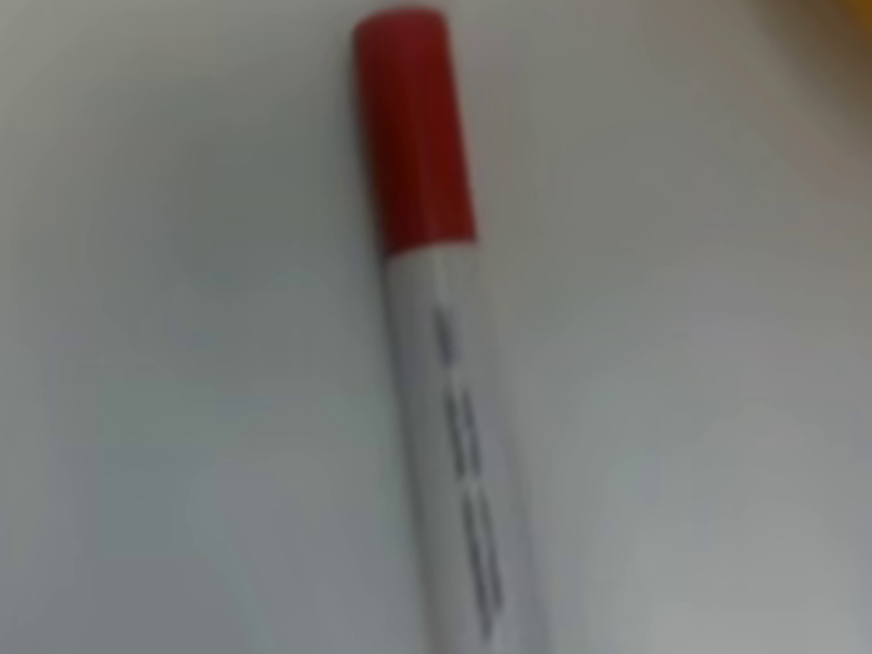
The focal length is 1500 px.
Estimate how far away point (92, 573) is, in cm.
24.9
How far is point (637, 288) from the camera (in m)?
0.26
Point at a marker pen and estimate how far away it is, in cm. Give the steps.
Location: (486, 620)
Opposite edges: (411, 479), (514, 462)
Size in the image = sqrt((514 - 411)^2 + (479 - 462)^2) = 104 px
Real size: about 1.7 cm
Depth = focal length * real size / size in the image = 1500 * 1.7 / 104 = 24.5 cm
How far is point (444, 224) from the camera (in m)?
0.24
